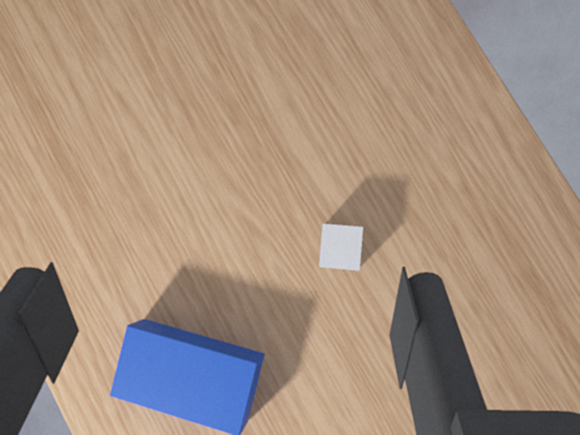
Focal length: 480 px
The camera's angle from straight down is 8°.
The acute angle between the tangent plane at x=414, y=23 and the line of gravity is 90°.
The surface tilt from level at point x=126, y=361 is 0°.
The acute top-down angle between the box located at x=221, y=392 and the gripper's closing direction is 13°.
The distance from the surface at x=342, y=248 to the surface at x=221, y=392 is 16.9 centimetres.
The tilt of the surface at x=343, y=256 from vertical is 90°.
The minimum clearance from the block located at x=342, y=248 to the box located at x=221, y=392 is 10.2 centimetres.
